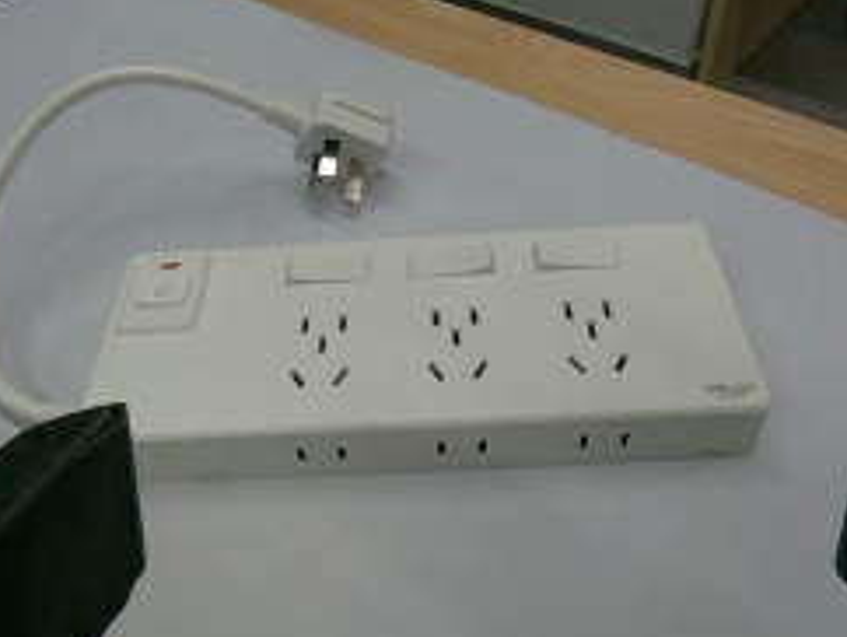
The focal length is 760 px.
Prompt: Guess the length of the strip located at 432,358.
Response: 21.2 cm.

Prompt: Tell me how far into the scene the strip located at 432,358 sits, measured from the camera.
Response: 24.3 cm.

